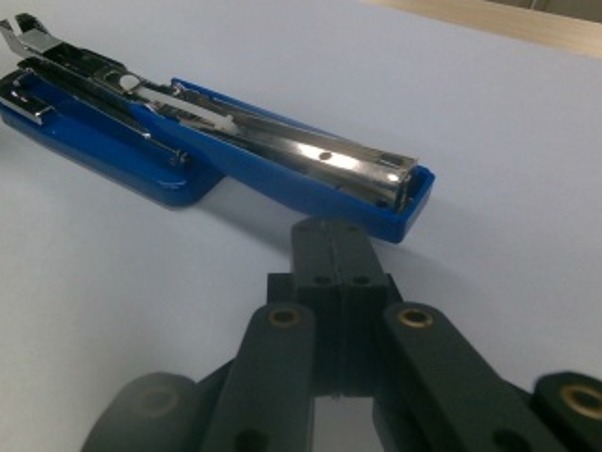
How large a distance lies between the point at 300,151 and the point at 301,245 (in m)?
0.048

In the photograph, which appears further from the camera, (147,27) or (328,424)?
(147,27)

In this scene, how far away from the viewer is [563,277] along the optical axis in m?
0.142

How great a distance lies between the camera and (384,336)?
6.8 cm

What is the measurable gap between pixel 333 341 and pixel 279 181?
0.225 ft

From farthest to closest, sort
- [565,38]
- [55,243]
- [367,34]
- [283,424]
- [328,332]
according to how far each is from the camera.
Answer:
1. [565,38]
2. [367,34]
3. [55,243]
4. [328,332]
5. [283,424]

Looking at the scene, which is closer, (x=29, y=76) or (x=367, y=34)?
(x=29, y=76)

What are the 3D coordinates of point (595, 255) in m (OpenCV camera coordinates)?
(0.104, 0.010, 0.147)

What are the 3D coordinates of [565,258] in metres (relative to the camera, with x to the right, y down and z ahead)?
(0.093, 0.012, 0.147)

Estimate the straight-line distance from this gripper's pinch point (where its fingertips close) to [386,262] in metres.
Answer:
0.043

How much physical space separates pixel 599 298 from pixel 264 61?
196mm

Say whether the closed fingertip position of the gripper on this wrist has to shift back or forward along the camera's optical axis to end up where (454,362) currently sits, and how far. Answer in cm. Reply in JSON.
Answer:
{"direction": "back", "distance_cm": 5.4}

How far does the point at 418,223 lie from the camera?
0.158 meters

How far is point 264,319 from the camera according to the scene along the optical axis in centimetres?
6.9

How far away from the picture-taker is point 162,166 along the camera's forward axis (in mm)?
163

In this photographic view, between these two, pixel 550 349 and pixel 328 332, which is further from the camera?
pixel 550 349

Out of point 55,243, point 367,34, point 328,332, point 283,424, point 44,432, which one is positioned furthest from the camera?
point 367,34

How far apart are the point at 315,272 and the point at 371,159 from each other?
0.054 m

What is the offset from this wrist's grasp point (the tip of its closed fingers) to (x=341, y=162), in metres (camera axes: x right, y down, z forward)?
(0.007, -0.025, 0.011)

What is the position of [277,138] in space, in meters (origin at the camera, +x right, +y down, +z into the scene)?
(-0.008, -0.029, 0.136)

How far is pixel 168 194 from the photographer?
0.160 meters

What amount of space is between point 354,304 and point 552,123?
0.173 m

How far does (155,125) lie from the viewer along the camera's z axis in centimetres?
15.5

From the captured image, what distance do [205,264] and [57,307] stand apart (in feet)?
0.170

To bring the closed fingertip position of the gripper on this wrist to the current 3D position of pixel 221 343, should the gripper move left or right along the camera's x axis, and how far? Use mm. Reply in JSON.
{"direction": "left", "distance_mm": 30}

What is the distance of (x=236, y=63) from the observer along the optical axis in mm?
236

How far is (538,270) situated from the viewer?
0.471ft
